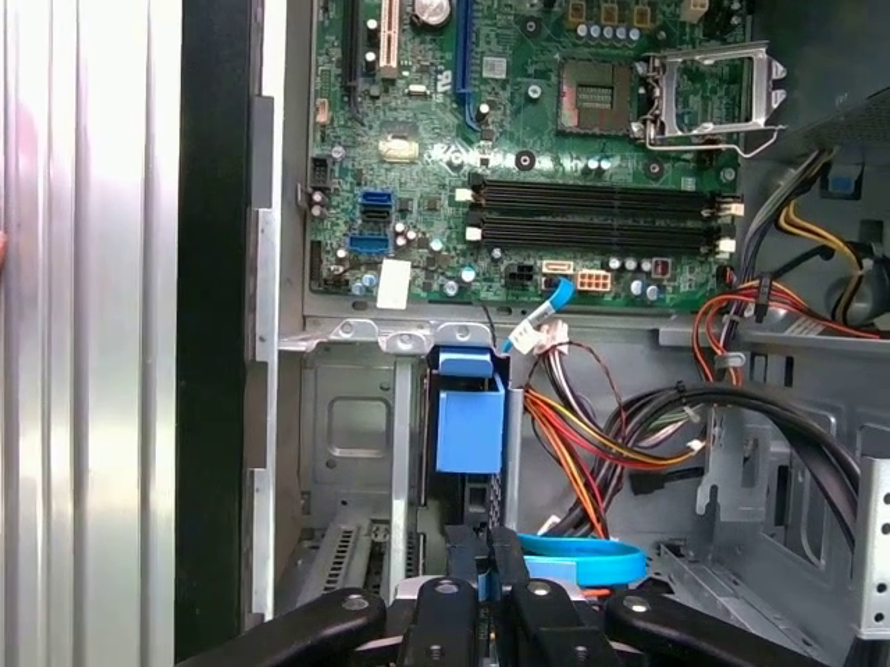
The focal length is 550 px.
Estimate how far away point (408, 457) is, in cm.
17.8
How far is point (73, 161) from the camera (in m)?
0.32
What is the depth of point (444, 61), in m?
0.31
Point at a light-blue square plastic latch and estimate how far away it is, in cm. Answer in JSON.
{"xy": [470, 410], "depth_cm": 17.4}
